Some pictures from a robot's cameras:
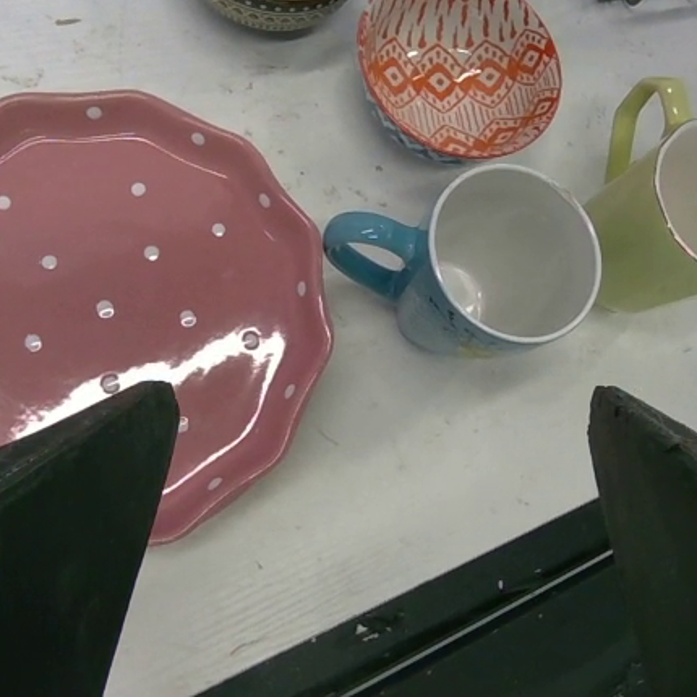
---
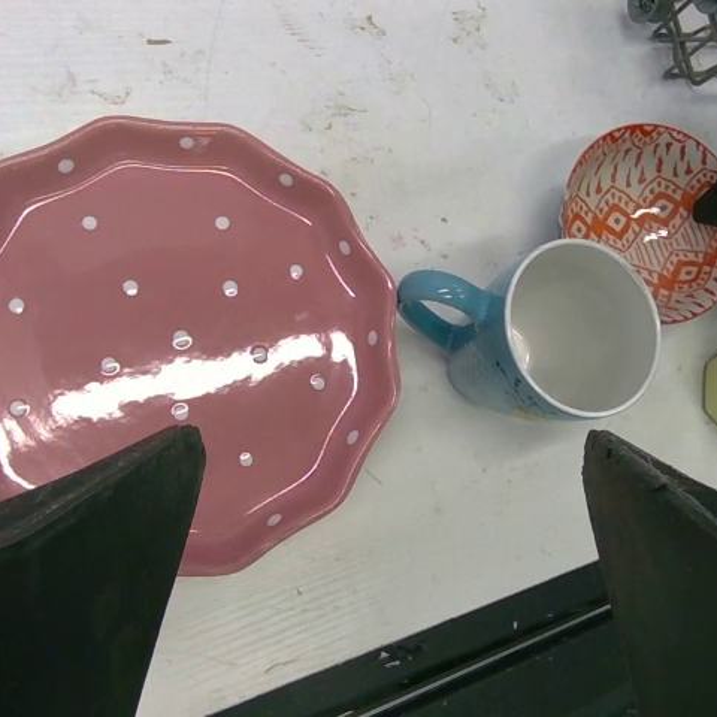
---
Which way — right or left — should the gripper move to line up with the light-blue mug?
right
